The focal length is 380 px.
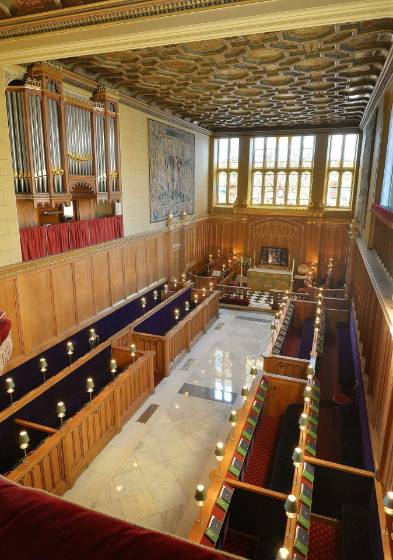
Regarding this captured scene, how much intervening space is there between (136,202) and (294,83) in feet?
19.7

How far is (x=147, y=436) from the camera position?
7473 millimetres

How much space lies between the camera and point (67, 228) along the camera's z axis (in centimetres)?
938

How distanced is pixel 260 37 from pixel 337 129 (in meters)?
11.5

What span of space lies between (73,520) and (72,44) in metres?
5.80

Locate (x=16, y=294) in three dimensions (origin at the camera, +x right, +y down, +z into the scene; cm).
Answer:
(-380, 30, 791)

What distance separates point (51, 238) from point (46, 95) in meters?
3.04

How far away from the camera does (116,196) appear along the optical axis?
34.9 ft

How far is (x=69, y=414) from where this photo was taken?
24.0 feet

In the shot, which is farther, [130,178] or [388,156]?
[130,178]

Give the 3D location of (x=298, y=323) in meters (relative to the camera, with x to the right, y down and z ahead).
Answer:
(3.60, 1.54, 13.27)

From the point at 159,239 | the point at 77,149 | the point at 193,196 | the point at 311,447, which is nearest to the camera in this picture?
the point at 311,447

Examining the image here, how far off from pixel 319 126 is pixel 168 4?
15024 millimetres

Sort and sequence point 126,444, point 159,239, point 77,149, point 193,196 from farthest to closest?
point 193,196 > point 159,239 > point 77,149 > point 126,444

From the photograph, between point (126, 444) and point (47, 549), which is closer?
point (47, 549)

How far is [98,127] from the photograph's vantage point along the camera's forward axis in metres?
9.76

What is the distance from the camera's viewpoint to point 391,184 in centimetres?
827

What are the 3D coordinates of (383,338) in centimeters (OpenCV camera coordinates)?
(282, 87, 566)

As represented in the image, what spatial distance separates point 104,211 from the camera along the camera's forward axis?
1148cm

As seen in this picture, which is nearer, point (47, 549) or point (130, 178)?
point (47, 549)

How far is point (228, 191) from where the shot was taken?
67.1 feet

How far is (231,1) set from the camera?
434 cm

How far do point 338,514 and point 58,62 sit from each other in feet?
33.6
